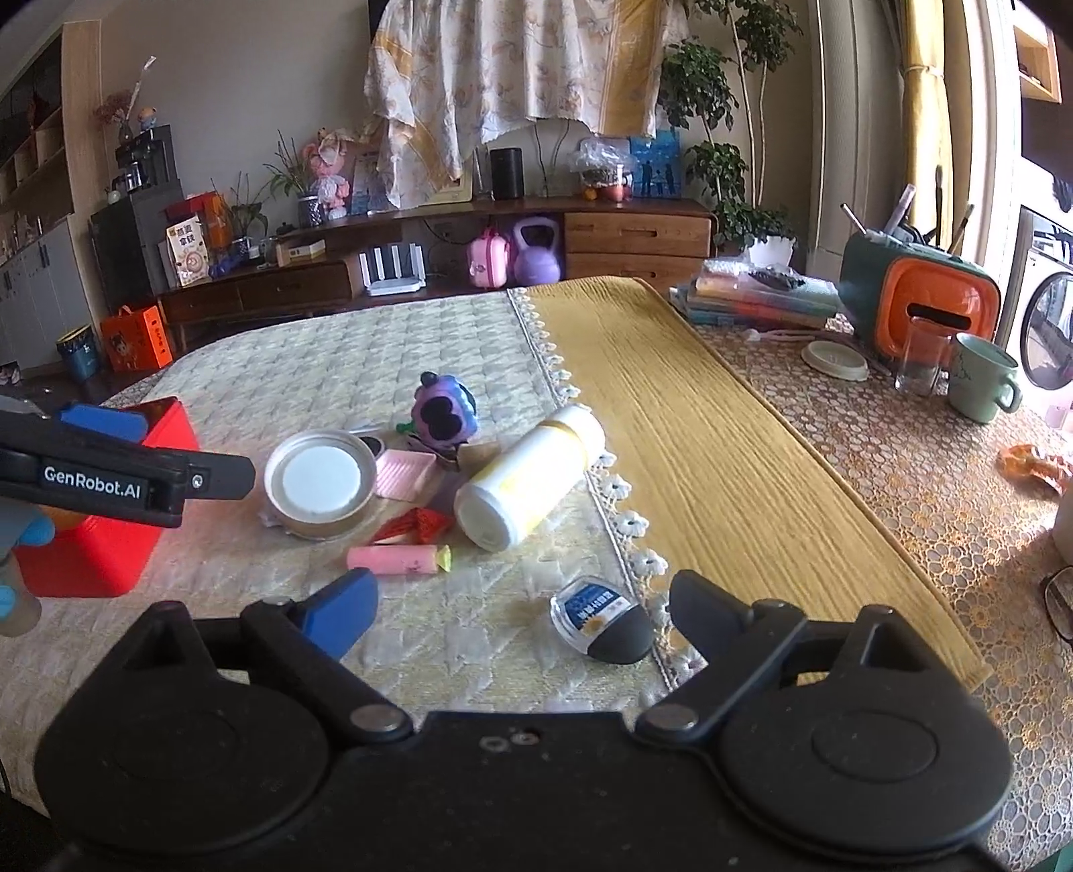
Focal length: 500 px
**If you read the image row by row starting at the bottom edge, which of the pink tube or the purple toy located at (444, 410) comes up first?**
The pink tube

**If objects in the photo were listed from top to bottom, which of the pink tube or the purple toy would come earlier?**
The purple toy

